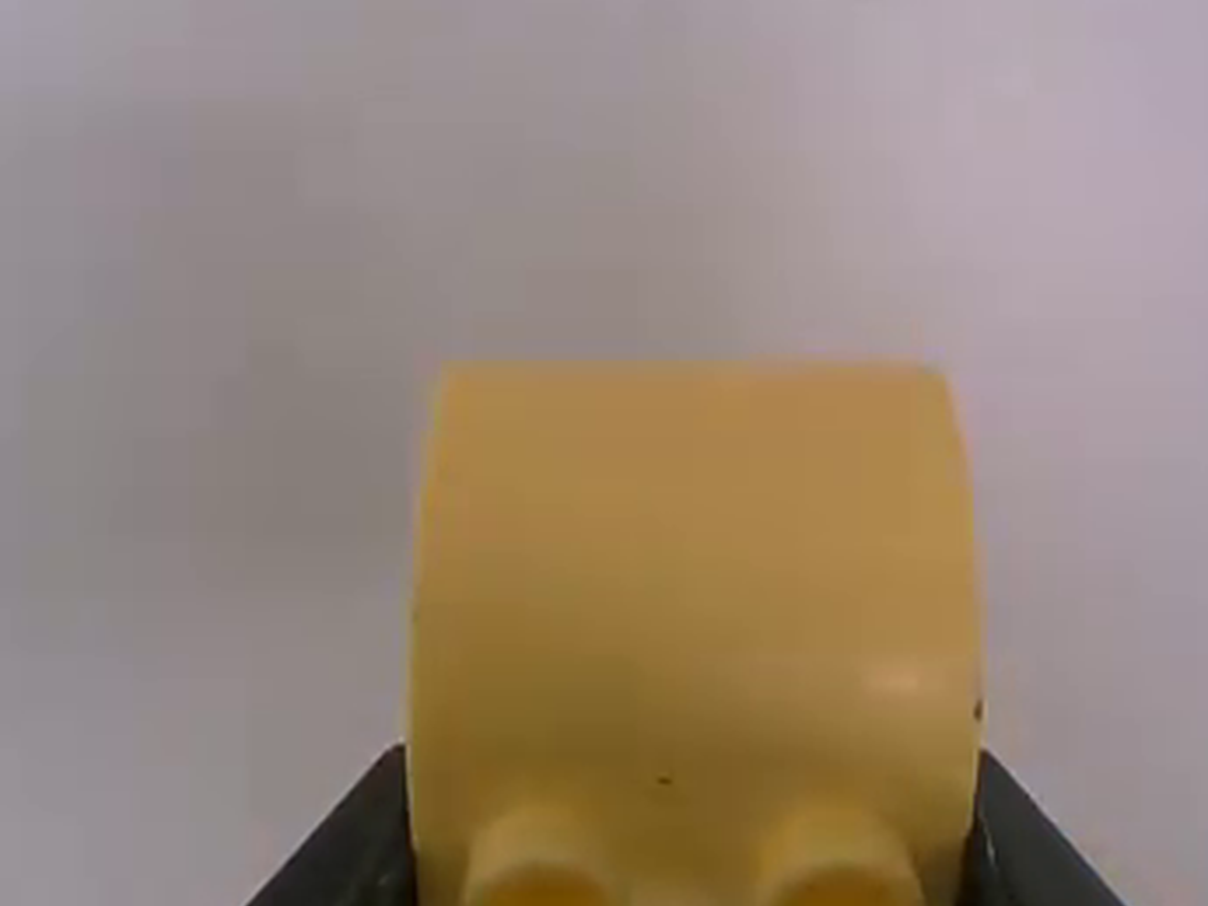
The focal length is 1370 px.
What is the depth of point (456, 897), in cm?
7.5
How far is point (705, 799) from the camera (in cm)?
7.3
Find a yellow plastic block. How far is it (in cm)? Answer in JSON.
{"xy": [695, 606], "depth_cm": 7.3}
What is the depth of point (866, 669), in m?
0.073
